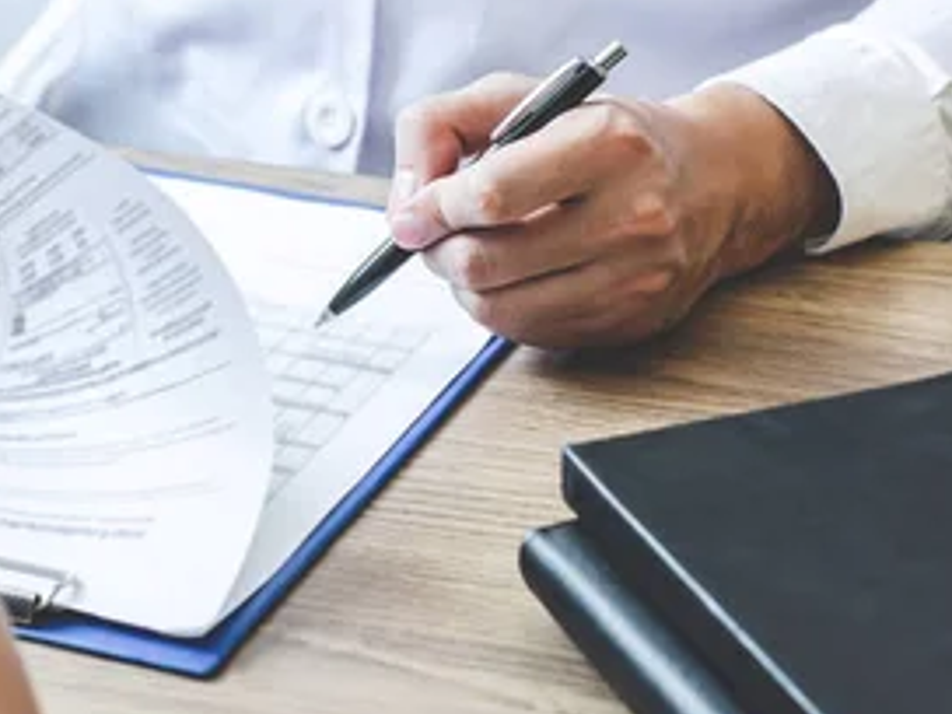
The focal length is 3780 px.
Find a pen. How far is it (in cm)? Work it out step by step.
Location: (502, 134)
Edges: (316, 327), (617, 43)
Apparent size = √((617 - 316)² + (327 - 43)²) = 414 px
Actual size ≈ 13.9 cm
Depth = focal length · actual size / apparent size = 3780 · 13.9 / 414 = 126.9 cm
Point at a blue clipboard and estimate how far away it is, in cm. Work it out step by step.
Location: (302, 558)
Edges: (141, 663), (491, 341)
Apparent size = √((491 - 141)² + (663 - 341)²) = 476 px
Actual size ≈ 13.9 cm
Depth = focal length · actual size / apparent size = 3780 · 13.9 / 476 = 110.4 cm
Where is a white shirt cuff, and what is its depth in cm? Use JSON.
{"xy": [880, 131], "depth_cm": 131.2}
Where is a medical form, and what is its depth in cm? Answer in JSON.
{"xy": [138, 348], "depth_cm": 120.1}
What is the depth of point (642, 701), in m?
1.052
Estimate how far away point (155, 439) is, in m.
1.181
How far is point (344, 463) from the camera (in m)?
1.188
